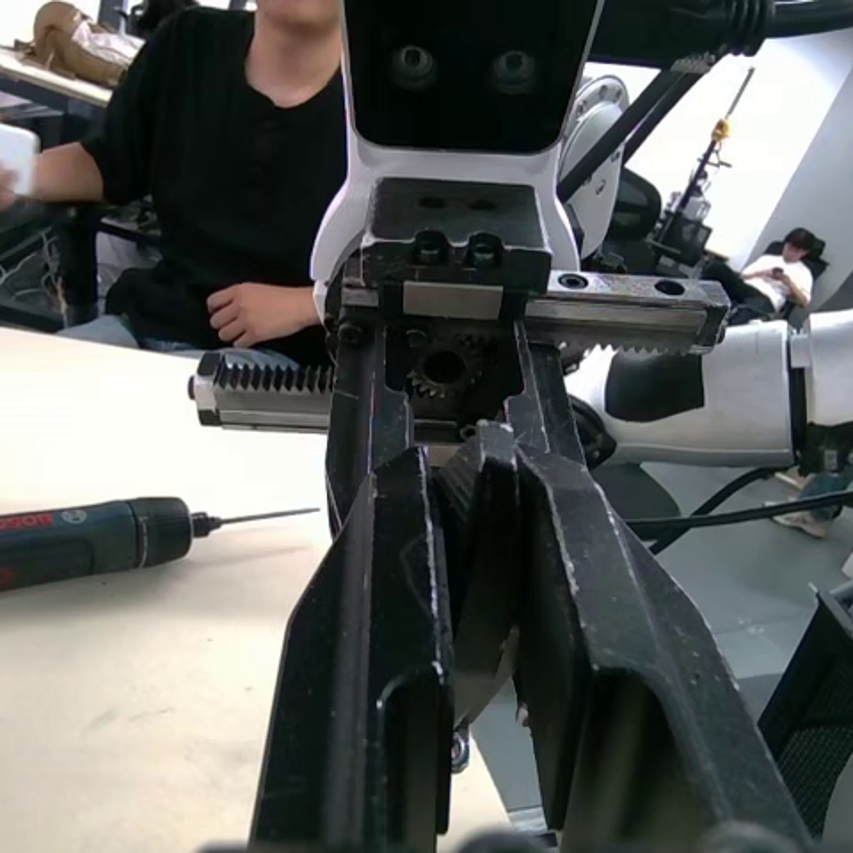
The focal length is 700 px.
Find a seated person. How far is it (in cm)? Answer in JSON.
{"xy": [199, 143], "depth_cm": 93.5}
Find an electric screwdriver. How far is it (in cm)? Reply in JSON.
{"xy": [4, 551], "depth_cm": 32.9}
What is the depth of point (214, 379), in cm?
15.2
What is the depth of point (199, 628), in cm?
36.2
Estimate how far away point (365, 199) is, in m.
0.150
